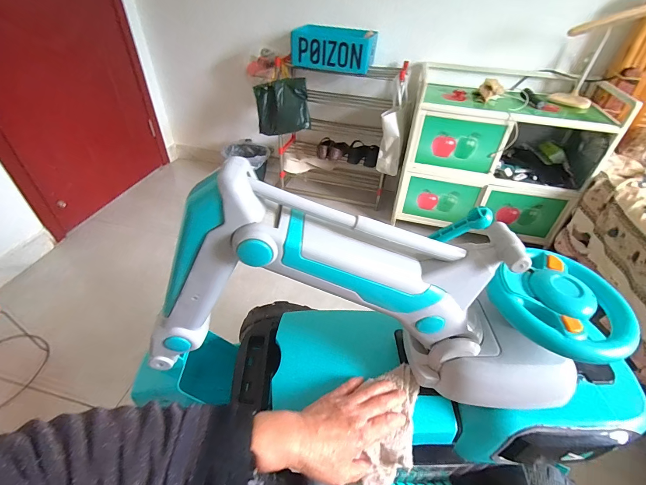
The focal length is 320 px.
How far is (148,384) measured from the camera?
1.403 ft

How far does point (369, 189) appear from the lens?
5.675 ft

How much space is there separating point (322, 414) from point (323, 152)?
1441 millimetres

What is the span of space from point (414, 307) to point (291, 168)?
5.113 feet

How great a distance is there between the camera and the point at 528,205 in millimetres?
1385

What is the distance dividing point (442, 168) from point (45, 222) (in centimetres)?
173.1

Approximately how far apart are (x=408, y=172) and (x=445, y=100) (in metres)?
0.350

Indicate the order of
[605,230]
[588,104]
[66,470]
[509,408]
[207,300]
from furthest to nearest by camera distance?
[588,104]
[605,230]
[509,408]
[207,300]
[66,470]

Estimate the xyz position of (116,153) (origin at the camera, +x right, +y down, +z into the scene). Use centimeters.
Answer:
(-108.1, -46.4, 166.3)

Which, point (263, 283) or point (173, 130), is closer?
point (263, 283)

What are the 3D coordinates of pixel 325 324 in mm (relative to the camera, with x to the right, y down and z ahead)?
(4, 132, 516)

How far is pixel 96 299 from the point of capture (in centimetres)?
123.0

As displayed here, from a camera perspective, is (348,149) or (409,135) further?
(348,149)

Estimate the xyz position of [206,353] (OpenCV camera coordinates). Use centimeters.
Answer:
(-19.7, 18.7, 54.0)

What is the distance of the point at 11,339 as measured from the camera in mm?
1012

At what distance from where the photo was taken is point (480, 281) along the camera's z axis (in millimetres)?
333

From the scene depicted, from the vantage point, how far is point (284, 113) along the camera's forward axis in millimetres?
1468

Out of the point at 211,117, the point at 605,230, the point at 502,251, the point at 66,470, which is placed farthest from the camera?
the point at 211,117

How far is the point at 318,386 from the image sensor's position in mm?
442

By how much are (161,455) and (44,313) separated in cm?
123.6

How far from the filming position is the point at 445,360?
0.376 meters

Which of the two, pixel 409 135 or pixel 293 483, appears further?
pixel 409 135

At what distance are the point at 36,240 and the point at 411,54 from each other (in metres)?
1.824
